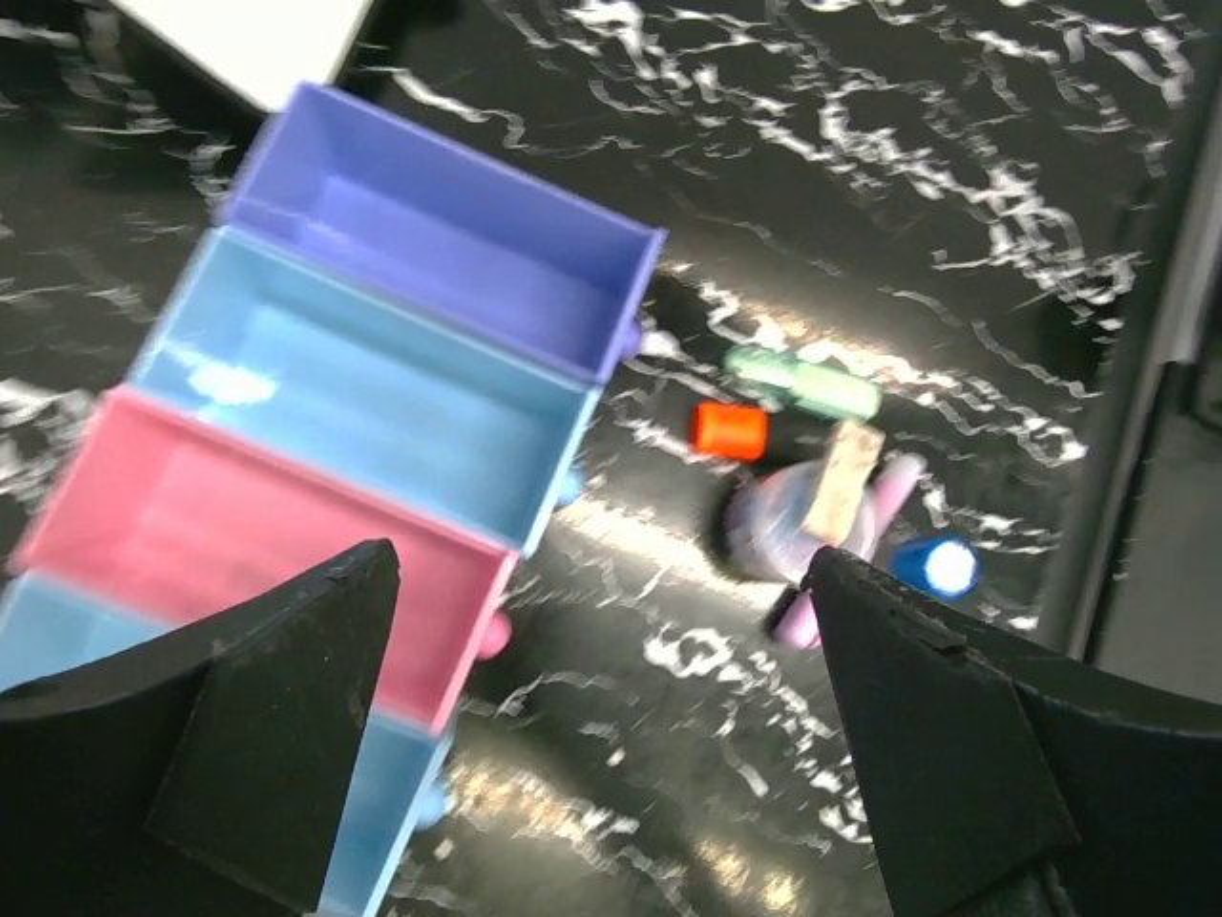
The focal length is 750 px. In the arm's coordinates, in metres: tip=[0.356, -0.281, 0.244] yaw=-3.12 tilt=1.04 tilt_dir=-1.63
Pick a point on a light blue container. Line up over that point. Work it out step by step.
Light blue container: at (287, 358)
Spot straight below the gripper: (543, 578)
Error right in the image ≈ -0.127 m
Error up in the image ≈ 0.103 m
Image right, in the arm's axes = (cos(yaw), sin(yaw)) = (cos(-3.12), sin(-3.12)) = (-1.000, -0.022)
Image up, in the arm's axes = (-sin(yaw), cos(yaw)) = (0.022, -1.000)
Move = error right · image right + error up · image up = -0.127 · (-1.000, -0.022) + 0.103 · (0.022, -1.000) = (0.129, -0.100) m
New position = tip + move = (0.356, -0.281) + (0.129, -0.100) = (0.485, -0.381) m
Length of the move = √(0.129² + (-0.100)²) = 0.163 m
Already lined up (within 0.02 m)? 0.163 ≥ 0.02, so no
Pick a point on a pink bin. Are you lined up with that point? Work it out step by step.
Pink bin: at (172, 516)
Spot straight below the gripper: (543, 578)
Error right in the image ≈ -0.173 m
Error up in the image ≈ 0.025 m
Image right, in the arm's axes = (cos(yaw), sin(yaw)) = (cos(-3.12), sin(-3.12)) = (-1.000, -0.022)
Image up, in the arm's axes = (-sin(yaw), cos(yaw)) = (0.022, -1.000)
Move = error right · image right + error up · image up = -0.173 · (-1.000, -0.022) + 0.025 · (0.022, -1.000) = (0.174, -0.021) m
New position = tip + move = (0.356, -0.281) + (0.174, -0.021) = (0.530, -0.302) m
Length of the move = √(0.174² + (-0.021)²) = 0.175 m
Lined up (within 0.02 m)? 0.175 ≥ 0.02, so no
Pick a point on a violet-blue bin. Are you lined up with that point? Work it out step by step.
Violet-blue bin: at (472, 243)
Spot straight below the gripper: (543, 578)
Error right in the image ≈ -0.041 m
Error up in the image ≈ 0.168 m
Image right, in the arm's axes = (cos(yaw), sin(yaw)) = (cos(-3.12), sin(-3.12)) = (-1.000, -0.022)
Image up, in the arm's axes = (-sin(yaw), cos(yaw)) = (0.022, -1.000)
Move = error right · image right + error up · image up = -0.041 · (-1.000, -0.022) + 0.168 · (0.022, -1.000) = (0.045, -0.167) m
New position = tip + move = (0.356, -0.281) + (0.045, -0.167) = (0.401, -0.448) m
Length of the move = √(0.045² + (-0.167)²) = 0.173 m
Lined up (within 0.02 m)? 0.173 ≥ 0.02, so no
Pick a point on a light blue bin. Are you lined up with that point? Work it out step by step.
Light blue bin: at (58, 629)
Spot straight below the gripper: (543, 578)
Error right in the image ≈ -0.201 m
Error up in the image ≈ -0.025 m
Image right, in the arm's axes = (cos(yaw), sin(yaw)) = (cos(-3.12), sin(-3.12)) = (-1.000, -0.022)
Image up, in the arm's axes = (-sin(yaw), cos(yaw)) = (0.022, -1.000)
Move = error right · image right + error up · image up = -0.201 · (-1.000, -0.022) + (-0.025) · (0.022, -1.000) = (0.200, 0.029) m
New position = tip + move = (0.356, -0.281) + (0.200, 0.029) = (0.556, -0.252) m
Length of the move = √(0.200² + 0.029²) = 0.202 m
Lined up (within 0.02 m)? 0.202 ≥ 0.02, so no
